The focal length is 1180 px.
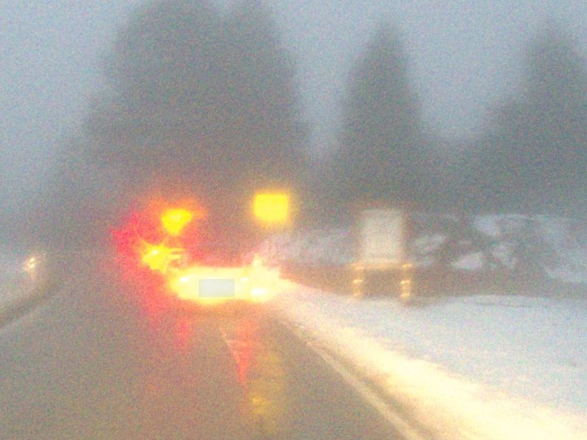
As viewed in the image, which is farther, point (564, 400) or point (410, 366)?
point (410, 366)

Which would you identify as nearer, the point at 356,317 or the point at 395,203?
the point at 356,317

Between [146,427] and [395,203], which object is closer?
[146,427]

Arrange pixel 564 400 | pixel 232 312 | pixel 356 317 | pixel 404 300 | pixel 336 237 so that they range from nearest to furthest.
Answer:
1. pixel 564 400
2. pixel 356 317
3. pixel 232 312
4. pixel 404 300
5. pixel 336 237

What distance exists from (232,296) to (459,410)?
1335 centimetres

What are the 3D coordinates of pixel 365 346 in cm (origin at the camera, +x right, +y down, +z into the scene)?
(100, 167, 1637)

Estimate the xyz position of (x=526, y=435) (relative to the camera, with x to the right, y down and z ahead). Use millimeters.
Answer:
(1726, 1522, 8762)

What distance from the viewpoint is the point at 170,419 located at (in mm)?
10052

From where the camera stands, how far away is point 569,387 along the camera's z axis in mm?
12520

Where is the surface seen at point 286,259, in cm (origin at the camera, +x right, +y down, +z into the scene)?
(-20, 112, 3464)

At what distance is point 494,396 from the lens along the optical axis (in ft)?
35.8

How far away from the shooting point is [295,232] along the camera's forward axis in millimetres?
34603

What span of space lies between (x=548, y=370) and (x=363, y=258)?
1349 centimetres

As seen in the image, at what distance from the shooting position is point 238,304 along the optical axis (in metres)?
23.9

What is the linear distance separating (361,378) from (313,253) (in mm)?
21123

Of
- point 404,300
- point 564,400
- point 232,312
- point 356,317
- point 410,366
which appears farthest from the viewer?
point 404,300

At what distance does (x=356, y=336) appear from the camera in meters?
17.4

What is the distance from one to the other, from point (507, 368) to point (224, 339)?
33.9ft

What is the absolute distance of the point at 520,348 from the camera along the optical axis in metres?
18.4

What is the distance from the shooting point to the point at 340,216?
34588 millimetres

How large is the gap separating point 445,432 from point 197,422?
2094mm

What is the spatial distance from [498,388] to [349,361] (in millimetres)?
3709

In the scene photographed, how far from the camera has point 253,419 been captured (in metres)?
34.3
